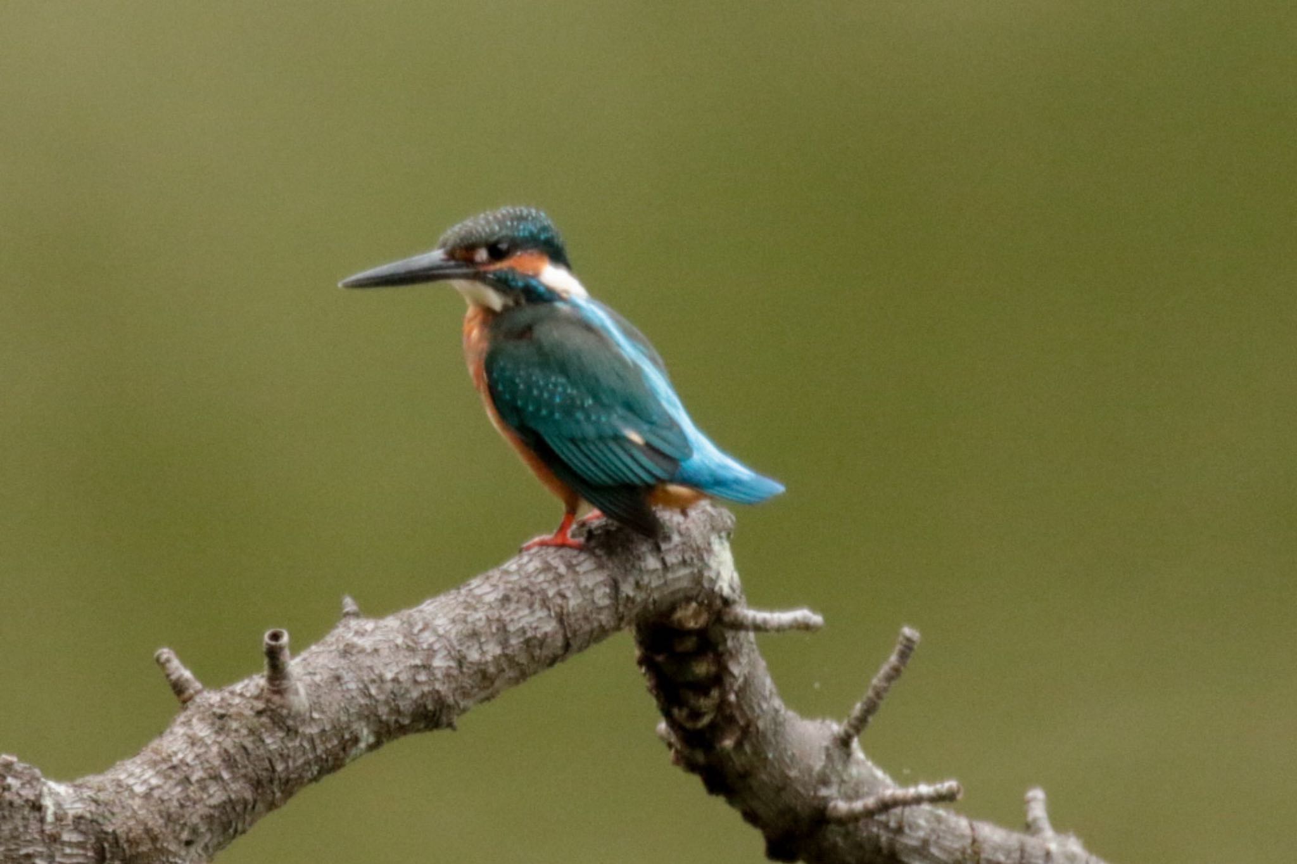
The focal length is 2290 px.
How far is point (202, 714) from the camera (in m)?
0.556
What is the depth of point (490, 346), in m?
0.698
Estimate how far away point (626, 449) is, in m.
0.664
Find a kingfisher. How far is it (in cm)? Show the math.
Location: (570, 378)
Edges: (445, 234), (686, 506)
Apparent size = sqrt((686 - 445)^2 + (506 - 234)^2) = 363 px
True size ≈ 10.9 cm
Depth = focal length * true size / apparent size = 2290 * 10.9 / 363 = 68.8 cm
